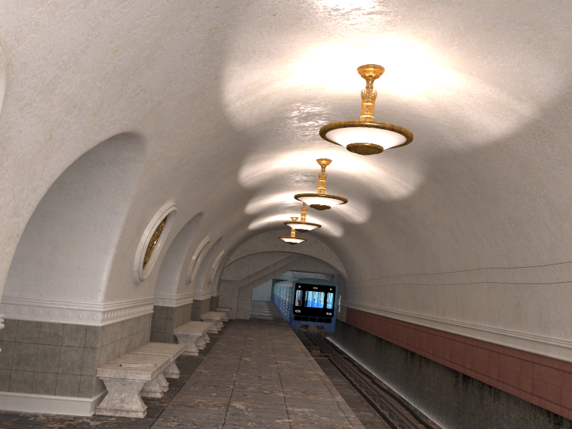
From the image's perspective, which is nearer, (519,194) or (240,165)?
(519,194)

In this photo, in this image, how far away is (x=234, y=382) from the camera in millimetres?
9686

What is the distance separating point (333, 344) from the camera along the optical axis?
97.4ft

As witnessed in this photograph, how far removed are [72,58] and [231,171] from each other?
656 cm

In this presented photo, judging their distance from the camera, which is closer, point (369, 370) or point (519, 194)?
point (519, 194)

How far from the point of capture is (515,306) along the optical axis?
895 centimetres

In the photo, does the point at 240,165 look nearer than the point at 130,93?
No

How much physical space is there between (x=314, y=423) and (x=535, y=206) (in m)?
3.80

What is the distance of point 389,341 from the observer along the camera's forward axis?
702 inches

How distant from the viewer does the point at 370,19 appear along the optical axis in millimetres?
5372

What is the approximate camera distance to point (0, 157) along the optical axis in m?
3.53

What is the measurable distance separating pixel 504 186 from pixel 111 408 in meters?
5.55

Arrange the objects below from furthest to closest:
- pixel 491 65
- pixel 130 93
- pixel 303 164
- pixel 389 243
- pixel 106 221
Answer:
pixel 389 243 → pixel 303 164 → pixel 106 221 → pixel 491 65 → pixel 130 93

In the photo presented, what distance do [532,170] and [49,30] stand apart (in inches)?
222

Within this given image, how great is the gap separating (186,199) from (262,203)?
22.7 ft

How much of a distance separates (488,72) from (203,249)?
1012 cm

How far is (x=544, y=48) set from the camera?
5082 millimetres

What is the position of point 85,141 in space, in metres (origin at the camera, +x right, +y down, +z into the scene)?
(-1.50, -0.55, 4.56)

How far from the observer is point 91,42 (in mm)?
3673

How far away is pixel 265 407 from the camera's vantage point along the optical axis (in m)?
7.93

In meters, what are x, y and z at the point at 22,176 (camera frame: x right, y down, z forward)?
(-1.68, -0.24, 3.91)

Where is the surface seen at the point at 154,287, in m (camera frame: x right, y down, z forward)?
(-2.16, 1.19, 9.97)

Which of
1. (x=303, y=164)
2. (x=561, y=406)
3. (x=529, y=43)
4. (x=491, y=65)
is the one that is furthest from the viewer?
(x=303, y=164)
